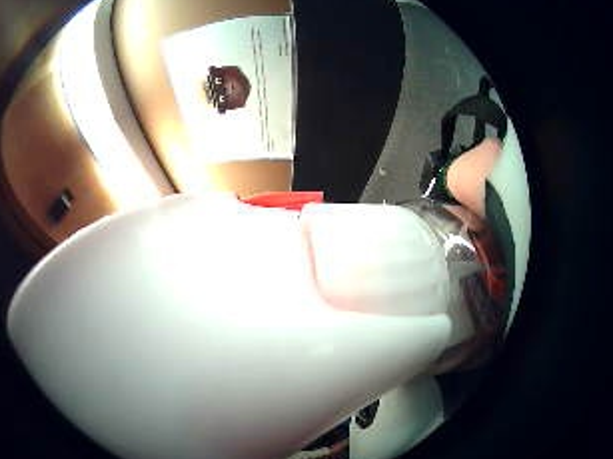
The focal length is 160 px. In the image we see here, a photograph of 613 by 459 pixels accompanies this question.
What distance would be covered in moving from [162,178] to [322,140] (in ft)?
1.368

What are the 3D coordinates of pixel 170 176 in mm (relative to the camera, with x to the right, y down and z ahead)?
(-368, -149, 305)

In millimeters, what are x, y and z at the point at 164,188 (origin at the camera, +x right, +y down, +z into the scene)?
(-376, -111, 295)

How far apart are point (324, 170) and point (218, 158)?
26.0 centimetres

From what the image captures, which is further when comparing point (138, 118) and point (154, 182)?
point (154, 182)

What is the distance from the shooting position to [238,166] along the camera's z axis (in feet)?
1.111

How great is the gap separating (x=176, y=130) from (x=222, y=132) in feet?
0.364

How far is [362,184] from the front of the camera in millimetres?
421

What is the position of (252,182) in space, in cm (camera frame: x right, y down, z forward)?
(-14.1, -12.8, 38.8)

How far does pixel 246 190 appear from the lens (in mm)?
406

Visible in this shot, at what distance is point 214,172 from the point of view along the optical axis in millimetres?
336

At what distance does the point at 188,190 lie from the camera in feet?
1.185

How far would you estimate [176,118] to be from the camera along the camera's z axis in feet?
0.644

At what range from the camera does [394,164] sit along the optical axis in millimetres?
314

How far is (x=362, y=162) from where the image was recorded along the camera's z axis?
36.1 cm

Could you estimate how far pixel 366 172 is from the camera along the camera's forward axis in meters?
0.388

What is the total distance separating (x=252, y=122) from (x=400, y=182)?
12.85 inches

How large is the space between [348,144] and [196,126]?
332 millimetres

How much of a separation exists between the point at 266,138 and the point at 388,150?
278 mm
